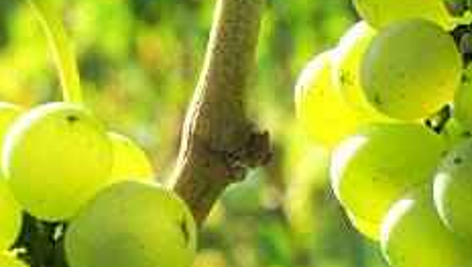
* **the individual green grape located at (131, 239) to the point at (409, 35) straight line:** 4.4 cm
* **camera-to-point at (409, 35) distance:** 29.6 cm
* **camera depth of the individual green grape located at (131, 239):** 27.8 cm
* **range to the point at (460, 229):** 29.5 cm
